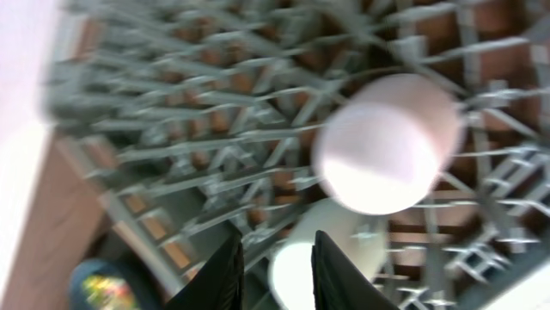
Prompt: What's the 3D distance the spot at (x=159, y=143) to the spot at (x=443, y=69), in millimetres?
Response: 327 millimetres.

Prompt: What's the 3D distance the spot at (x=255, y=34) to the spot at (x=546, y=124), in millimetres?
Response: 247 millimetres.

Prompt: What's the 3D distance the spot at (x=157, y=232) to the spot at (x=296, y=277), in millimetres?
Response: 167 millimetres.

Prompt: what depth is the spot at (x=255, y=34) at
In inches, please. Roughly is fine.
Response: 11 inches.

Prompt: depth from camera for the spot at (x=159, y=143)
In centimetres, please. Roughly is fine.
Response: 37 centimetres.

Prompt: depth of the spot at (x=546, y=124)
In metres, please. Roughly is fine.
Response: 0.19 metres.

